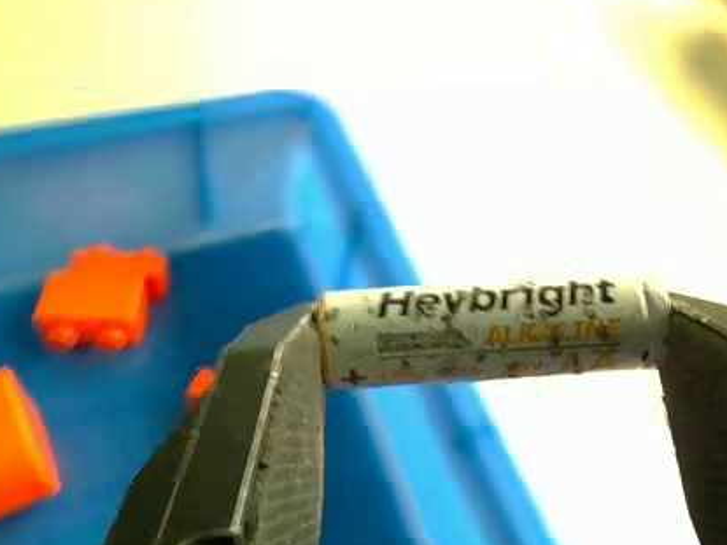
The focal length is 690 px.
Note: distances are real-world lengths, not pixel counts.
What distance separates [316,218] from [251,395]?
0.598 ft

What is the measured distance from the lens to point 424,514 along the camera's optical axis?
0.632 feet

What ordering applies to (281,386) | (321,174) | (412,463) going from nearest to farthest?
(281,386) → (412,463) → (321,174)

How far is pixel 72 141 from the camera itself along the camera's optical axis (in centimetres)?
21.5

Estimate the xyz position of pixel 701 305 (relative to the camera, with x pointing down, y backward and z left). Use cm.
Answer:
(0.4, -8.4, -4.3)

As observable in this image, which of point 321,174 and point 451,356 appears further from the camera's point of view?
point 321,174

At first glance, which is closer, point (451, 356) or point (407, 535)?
point (451, 356)

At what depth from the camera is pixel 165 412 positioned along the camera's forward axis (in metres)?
0.220

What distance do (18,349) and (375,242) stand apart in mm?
121

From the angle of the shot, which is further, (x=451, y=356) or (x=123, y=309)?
(x=123, y=309)

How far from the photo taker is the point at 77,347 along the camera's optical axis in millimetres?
232

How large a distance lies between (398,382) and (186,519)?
1.66 inches

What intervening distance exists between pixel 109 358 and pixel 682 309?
0.191m

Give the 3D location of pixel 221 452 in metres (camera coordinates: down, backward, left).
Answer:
(0.017, -0.067, 0.013)

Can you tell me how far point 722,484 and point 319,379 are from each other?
0.169 feet

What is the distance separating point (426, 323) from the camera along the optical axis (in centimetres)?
9.4

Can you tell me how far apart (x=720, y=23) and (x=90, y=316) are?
1.165 ft

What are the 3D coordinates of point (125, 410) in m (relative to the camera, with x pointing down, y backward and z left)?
(0.043, -0.220, 0.074)

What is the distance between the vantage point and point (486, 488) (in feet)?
0.522

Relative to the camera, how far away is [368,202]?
0.215 m

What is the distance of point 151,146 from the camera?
227 millimetres

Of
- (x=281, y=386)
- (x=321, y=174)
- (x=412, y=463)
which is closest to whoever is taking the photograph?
(x=281, y=386)

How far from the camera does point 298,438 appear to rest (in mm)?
80
